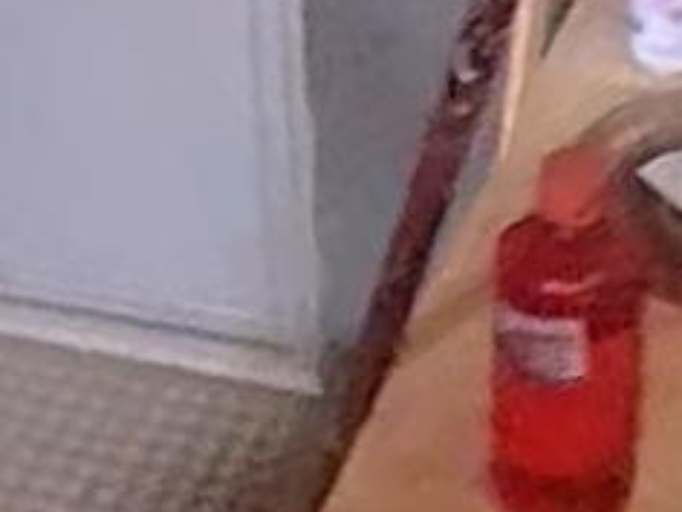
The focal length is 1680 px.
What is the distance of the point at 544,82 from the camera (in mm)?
1200

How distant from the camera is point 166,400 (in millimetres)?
2486

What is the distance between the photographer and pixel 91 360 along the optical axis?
8.509 ft

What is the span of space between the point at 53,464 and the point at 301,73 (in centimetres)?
81.4

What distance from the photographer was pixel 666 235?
3.485 feet

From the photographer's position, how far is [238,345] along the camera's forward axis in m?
2.569

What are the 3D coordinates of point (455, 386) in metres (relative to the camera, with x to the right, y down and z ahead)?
(0.057, 0.065, 0.853)

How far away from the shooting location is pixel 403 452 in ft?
2.727

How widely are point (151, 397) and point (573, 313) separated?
1806mm

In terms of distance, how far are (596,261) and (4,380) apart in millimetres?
1985

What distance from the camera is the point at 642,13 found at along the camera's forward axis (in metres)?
1.154

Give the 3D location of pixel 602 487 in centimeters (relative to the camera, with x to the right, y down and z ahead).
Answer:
(12.2, 10.8, 79.8)

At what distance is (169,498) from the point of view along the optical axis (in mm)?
2268

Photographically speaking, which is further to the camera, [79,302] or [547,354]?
[79,302]

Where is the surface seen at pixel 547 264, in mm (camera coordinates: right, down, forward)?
(88, 4, 728)

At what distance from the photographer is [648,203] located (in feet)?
3.477

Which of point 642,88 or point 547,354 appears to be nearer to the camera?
point 547,354

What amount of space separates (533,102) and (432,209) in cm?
41.6

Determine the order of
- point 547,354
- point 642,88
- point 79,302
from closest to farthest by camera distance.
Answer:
1. point 547,354
2. point 642,88
3. point 79,302

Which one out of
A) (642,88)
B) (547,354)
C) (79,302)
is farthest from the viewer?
(79,302)

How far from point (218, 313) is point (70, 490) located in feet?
1.513

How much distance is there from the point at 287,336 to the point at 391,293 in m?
1.702
